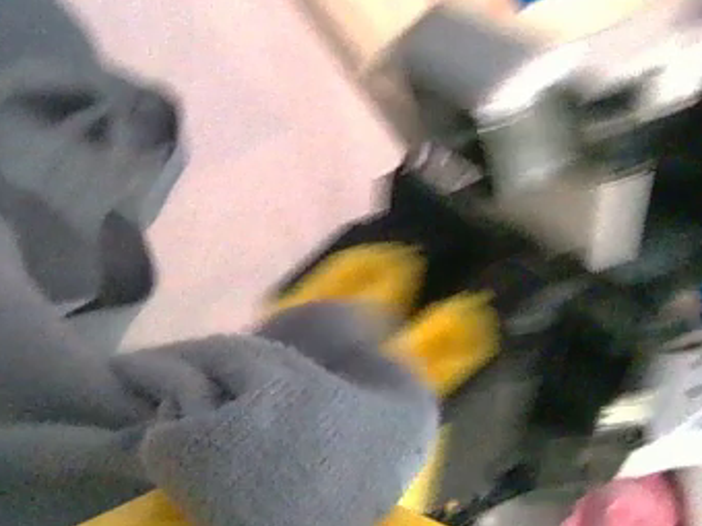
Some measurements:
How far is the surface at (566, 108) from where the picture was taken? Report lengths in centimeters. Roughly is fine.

19 centimeters

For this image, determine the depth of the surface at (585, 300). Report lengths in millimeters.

229 millimeters

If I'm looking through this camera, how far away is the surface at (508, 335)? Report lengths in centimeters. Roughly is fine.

22 centimeters

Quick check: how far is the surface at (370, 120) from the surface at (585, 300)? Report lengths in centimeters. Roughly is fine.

46 centimeters

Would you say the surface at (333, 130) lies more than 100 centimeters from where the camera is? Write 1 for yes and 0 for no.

0

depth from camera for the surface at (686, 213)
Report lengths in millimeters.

261 millimeters

